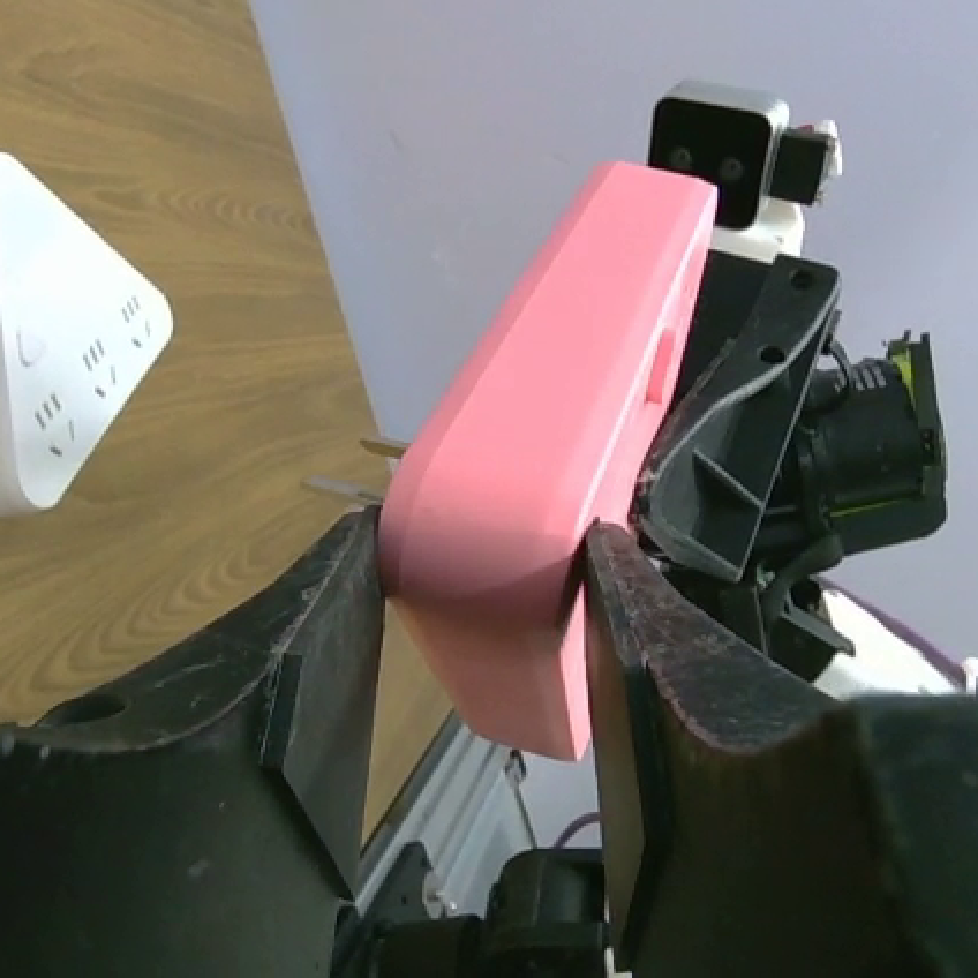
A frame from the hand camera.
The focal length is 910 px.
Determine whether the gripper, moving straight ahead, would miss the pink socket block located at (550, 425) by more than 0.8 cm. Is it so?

yep

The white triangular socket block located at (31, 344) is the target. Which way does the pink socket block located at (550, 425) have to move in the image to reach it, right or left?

left

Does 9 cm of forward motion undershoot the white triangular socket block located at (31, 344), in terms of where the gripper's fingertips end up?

yep

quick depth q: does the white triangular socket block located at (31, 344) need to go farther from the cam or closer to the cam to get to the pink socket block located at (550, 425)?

closer

